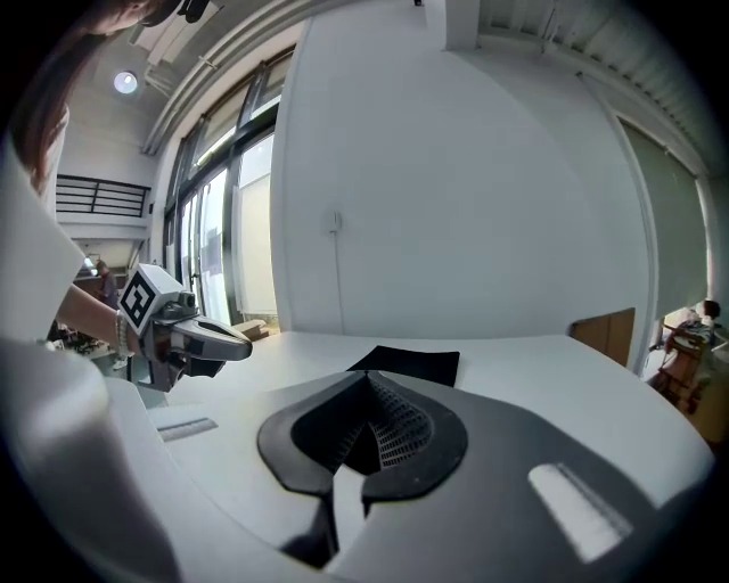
Would the surface at (312, 251) be farther from the viewpoint than the surface at (440, 288)?
Answer:
yes
Do you think the surface at (366, 339) or the surface at (230, 246) is closer to the camera?
Answer:
the surface at (366, 339)
Tell me if the surface at (260, 233) is beyond 80cm from the camera.
Answer:
yes
Depth of the surface at (463, 244) from the viewer?
Answer:
roughly 61.3cm
Determine the distance from the surface at (230, 246) to the surface at (359, 347).
Answer:
roughly 169.3cm
please estimate depth for the surface at (359, 347)
Answer:
roughly 56.9cm
Could you work out the distance between the surface at (312, 251) and the surface at (440, 288)?
Answer:
roughly 60.2cm
